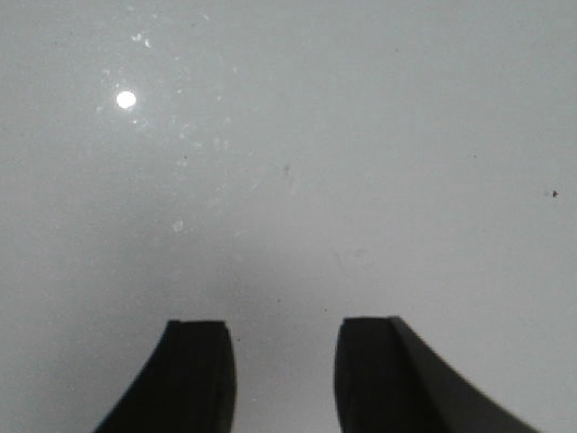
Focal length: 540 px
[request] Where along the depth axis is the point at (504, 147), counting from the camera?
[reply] Somewhere near 31.6 centimeters.
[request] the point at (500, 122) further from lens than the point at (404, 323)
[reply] Yes.
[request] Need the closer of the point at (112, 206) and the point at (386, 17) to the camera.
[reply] It looks like the point at (112, 206) is nearer.
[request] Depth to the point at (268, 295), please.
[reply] Looks like 28.2 centimeters.
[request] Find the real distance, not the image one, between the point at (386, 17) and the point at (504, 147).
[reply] The distance is about 10.9 centimeters.
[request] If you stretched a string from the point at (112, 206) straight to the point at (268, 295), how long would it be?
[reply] About 9.9 centimeters.
